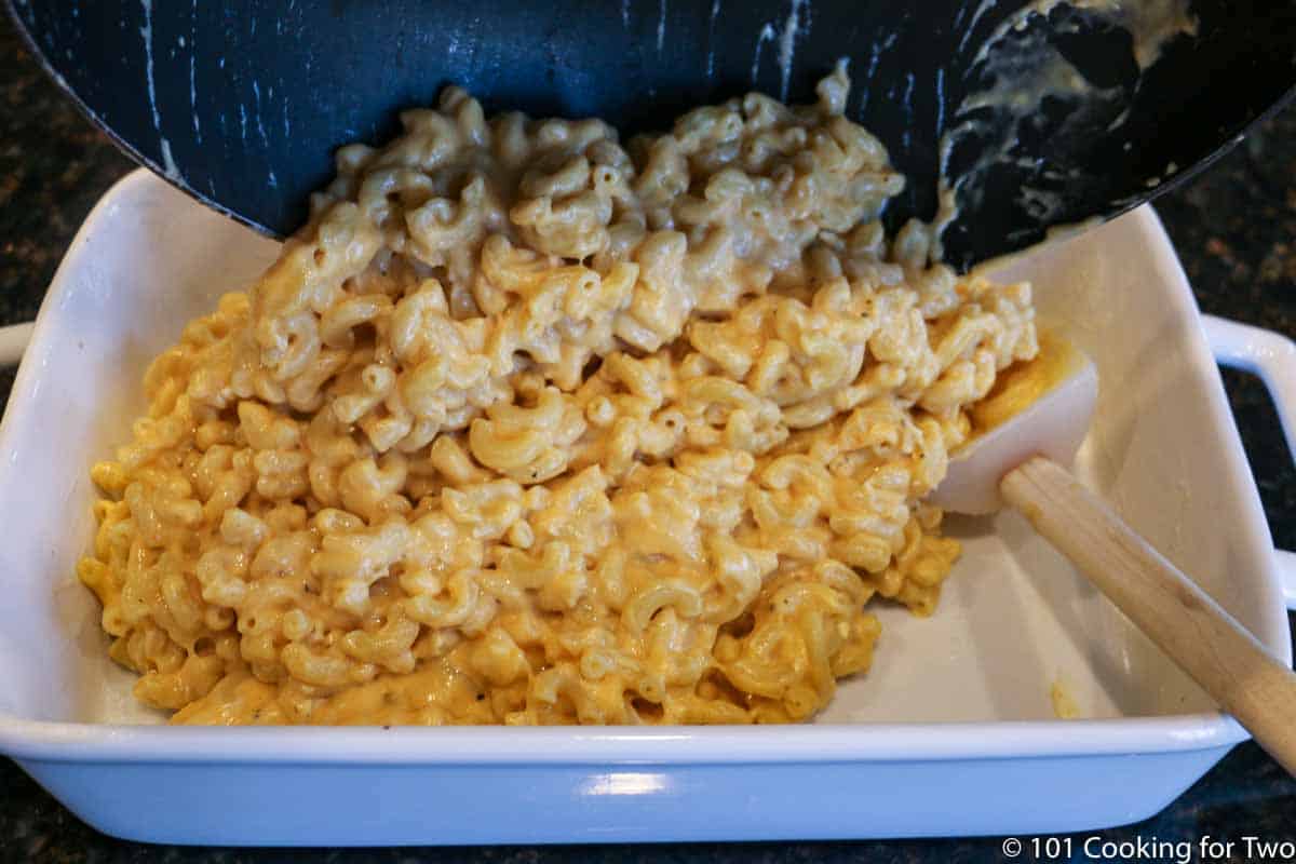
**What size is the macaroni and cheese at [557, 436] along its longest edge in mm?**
247

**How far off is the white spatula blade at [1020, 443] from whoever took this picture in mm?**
557

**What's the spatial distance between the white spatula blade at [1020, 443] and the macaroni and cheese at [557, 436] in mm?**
131

